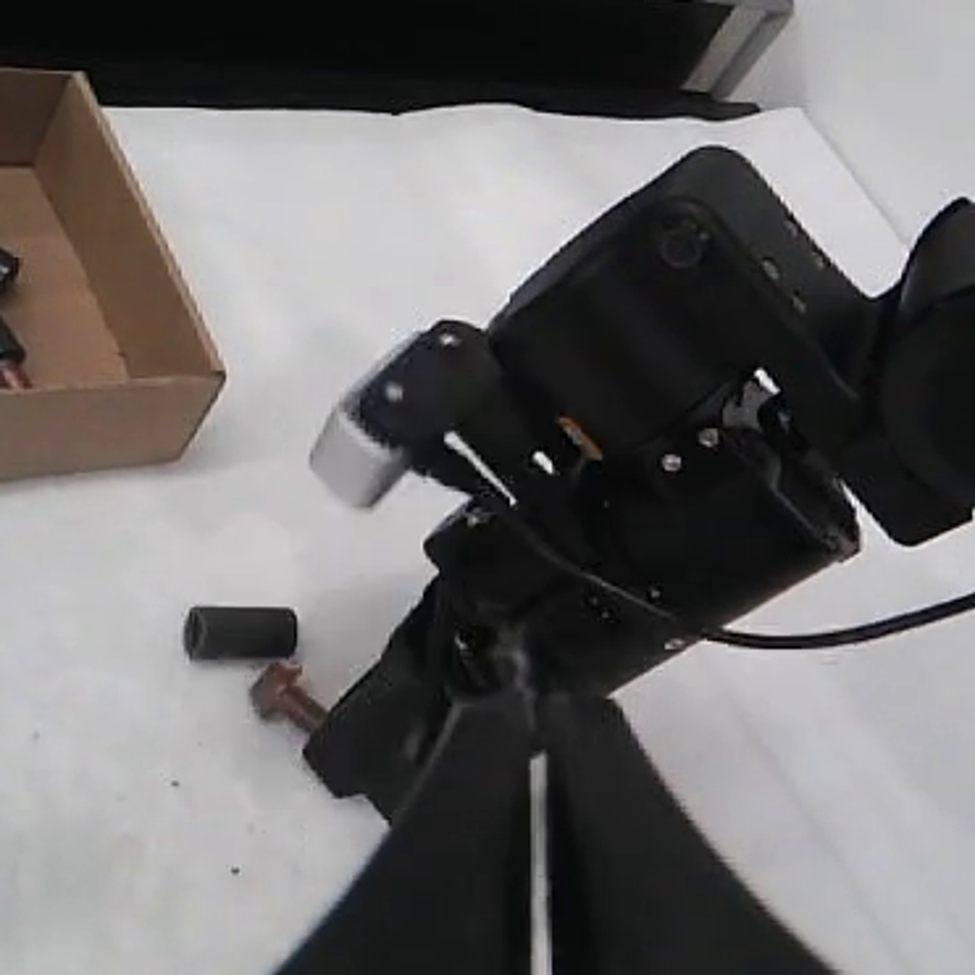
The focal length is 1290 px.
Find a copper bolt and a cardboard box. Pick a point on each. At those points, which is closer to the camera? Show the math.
Copper bolt: pixel (282, 700), depth ≈ 42.4 cm
Cardboard box: pixel (11, 153), depth ≈ 51.3 cm
Depths: 42.4 < 51.3
Answer: copper bolt
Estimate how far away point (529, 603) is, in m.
0.332
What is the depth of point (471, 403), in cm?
29.9
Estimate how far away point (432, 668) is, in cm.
36.5
